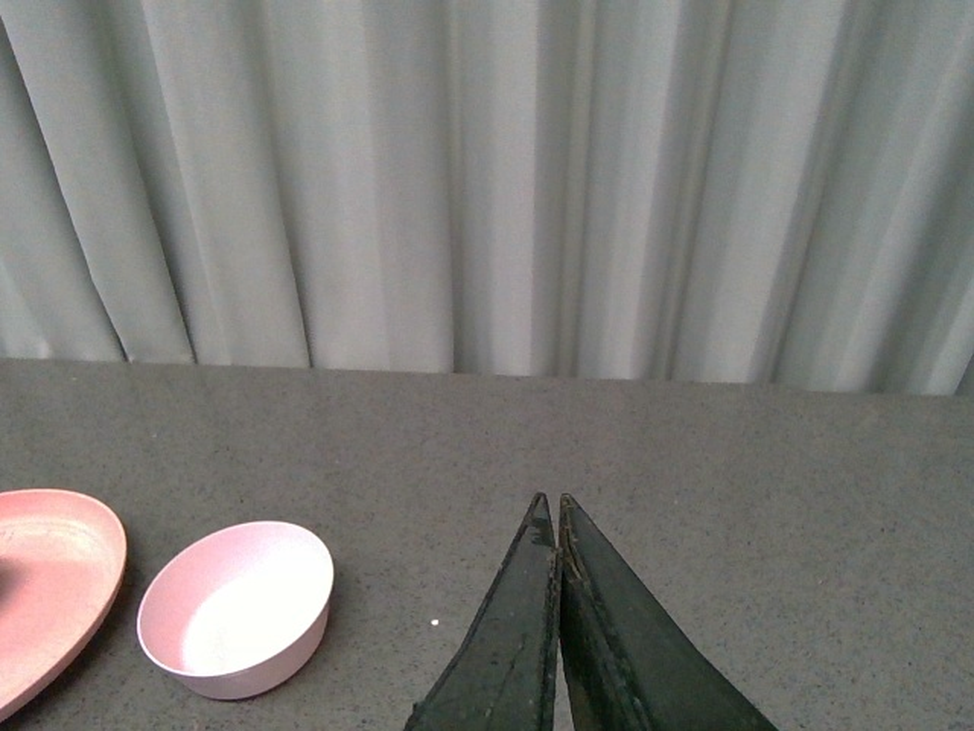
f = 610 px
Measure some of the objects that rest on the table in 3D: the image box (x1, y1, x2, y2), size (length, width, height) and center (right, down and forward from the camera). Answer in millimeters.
pink bowl: [137, 521, 333, 699]; [118, 117, 46]; [-162, 166, 400] mm

